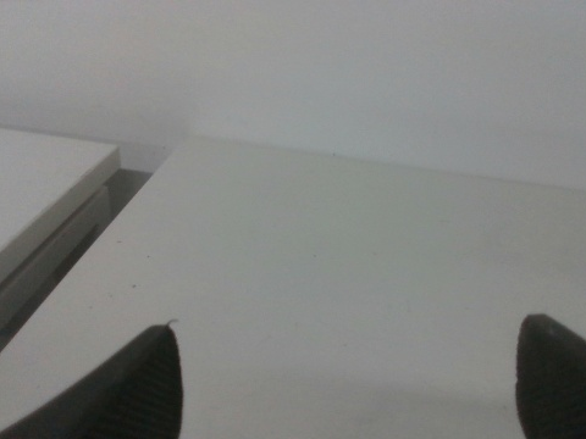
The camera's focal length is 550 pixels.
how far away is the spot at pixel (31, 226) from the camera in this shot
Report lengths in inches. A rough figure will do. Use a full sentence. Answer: From the viewpoint of this photo, the spot at pixel (31, 226) is 18 in away.
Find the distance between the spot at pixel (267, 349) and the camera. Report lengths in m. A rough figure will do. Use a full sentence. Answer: The depth of the spot at pixel (267, 349) is 0.36 m.
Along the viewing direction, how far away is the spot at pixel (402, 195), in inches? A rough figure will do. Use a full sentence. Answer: Measured from the camera, the spot at pixel (402, 195) is 23 in away.
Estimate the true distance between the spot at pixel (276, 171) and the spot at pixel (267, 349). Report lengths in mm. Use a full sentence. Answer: The vector from the spot at pixel (276, 171) to the spot at pixel (267, 349) has a length of 274 mm.
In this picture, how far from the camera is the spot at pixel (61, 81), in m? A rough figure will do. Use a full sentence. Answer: The camera is separated from the spot at pixel (61, 81) by 0.64 m.
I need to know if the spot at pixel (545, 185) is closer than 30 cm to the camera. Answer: no
